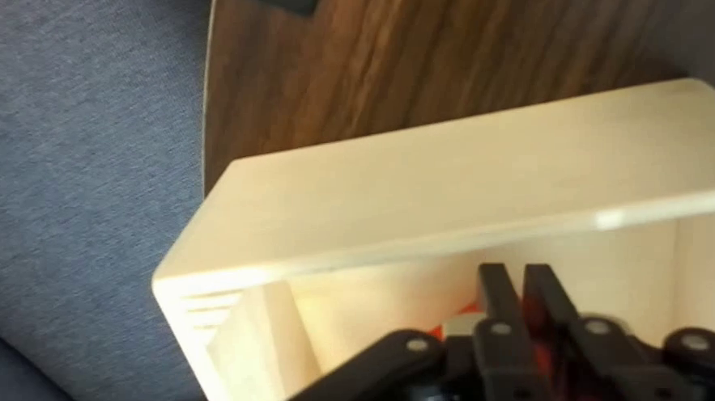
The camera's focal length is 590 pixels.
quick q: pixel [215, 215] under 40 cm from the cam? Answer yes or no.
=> yes
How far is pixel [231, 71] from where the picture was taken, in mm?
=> 164 mm
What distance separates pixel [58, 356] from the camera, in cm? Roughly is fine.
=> 106 cm
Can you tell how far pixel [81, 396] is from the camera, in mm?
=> 1106 mm
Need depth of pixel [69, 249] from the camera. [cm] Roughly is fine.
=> 95 cm
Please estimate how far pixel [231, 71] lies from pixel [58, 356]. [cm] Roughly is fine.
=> 106 cm
